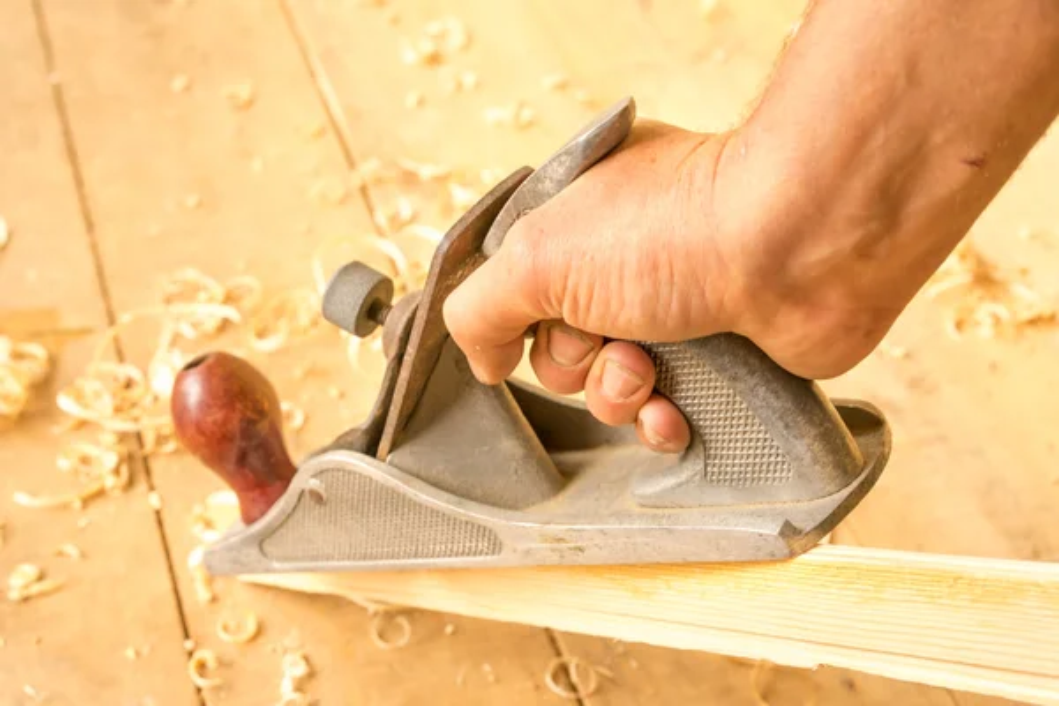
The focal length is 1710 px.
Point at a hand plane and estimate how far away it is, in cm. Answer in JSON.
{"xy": [523, 438], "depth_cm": 55.3}
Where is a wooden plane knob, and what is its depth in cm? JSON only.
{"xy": [233, 428], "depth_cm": 58.9}
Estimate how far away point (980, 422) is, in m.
0.687
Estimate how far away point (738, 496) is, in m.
0.503
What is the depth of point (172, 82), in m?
0.860
